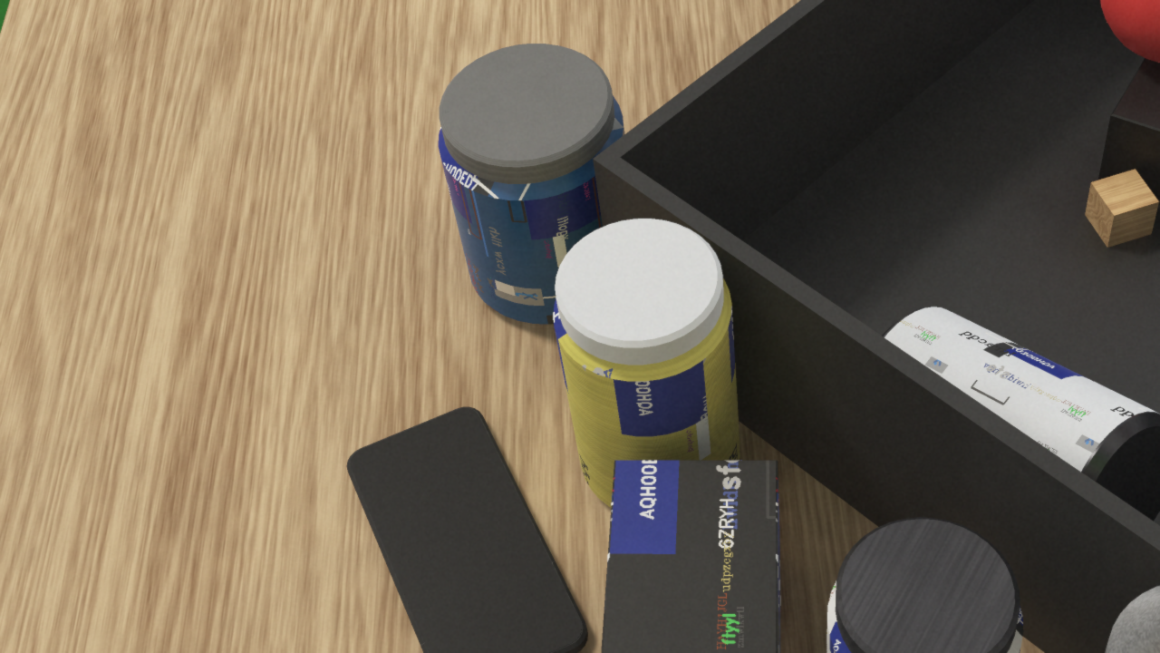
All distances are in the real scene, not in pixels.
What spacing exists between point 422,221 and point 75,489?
0.222 metres

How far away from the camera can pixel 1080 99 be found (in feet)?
2.911

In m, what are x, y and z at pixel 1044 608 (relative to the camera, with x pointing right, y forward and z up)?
(0.186, 0.676, -0.112)

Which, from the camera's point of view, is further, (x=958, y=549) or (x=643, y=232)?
(x=643, y=232)

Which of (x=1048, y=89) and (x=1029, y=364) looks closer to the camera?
(x=1029, y=364)

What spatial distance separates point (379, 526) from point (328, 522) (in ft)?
0.094

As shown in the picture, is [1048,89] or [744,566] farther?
[1048,89]

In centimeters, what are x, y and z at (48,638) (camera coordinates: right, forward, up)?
(-23.7, 75.5, -13.9)

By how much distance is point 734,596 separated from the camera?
0.645 m

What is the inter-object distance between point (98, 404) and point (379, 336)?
0.466ft

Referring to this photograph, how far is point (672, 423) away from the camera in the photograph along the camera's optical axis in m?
0.696

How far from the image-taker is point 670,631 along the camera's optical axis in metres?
0.638

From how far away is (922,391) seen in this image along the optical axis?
64.5 centimetres

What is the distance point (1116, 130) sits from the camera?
816 mm

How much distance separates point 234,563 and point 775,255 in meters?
0.301

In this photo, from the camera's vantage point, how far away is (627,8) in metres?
0.974

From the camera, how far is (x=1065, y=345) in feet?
2.594
